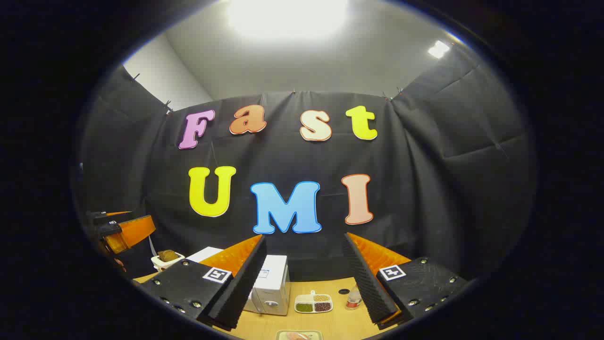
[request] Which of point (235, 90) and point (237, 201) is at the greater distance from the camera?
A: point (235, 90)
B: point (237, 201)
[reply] A
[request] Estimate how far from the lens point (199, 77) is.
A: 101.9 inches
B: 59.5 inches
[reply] B
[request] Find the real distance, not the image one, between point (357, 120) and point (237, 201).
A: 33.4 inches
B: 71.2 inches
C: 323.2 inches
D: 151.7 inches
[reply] A
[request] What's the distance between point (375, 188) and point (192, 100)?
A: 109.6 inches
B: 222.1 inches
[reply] A
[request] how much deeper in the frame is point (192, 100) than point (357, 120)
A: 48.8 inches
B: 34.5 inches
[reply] B
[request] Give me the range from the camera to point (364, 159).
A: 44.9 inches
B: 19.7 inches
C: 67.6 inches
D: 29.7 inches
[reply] D
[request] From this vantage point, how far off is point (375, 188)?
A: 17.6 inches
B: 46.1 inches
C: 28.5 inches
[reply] C
